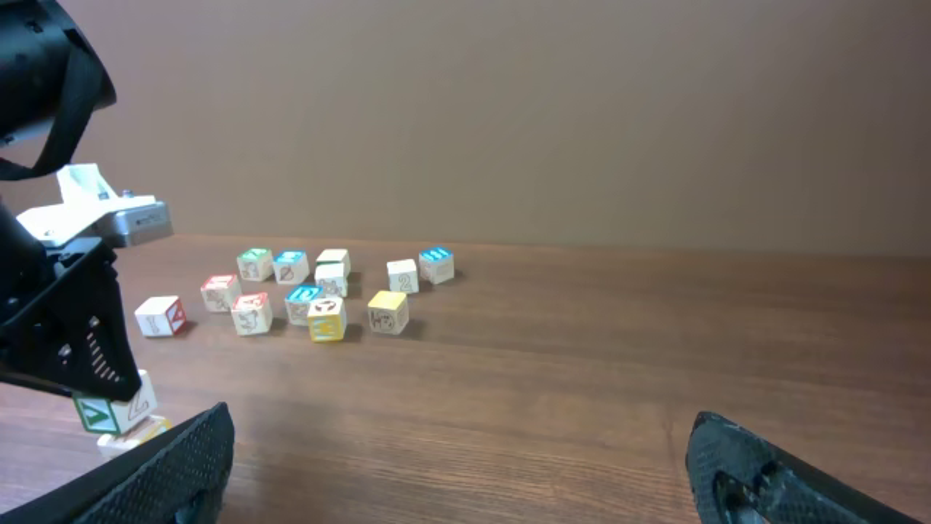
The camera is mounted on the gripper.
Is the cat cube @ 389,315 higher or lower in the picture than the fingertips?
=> Higher
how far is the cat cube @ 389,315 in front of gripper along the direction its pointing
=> 0.314 m
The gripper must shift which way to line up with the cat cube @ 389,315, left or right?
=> Left
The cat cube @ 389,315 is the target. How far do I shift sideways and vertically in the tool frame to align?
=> Left by 0.070 m, then down by 0.161 m
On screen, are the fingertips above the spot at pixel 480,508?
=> Yes
